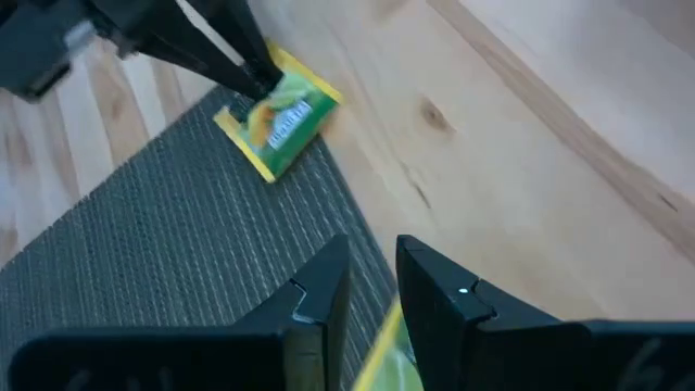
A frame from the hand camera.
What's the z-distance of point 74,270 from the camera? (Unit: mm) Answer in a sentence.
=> The distance from the camera to point 74,270 is 279 millimeters.
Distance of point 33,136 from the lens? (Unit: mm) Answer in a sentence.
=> The depth of point 33,136 is 353 millimeters.
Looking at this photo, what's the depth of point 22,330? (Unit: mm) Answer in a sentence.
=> The distance between the camera and point 22,330 comes out to 292 millimeters.
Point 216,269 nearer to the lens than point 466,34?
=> no
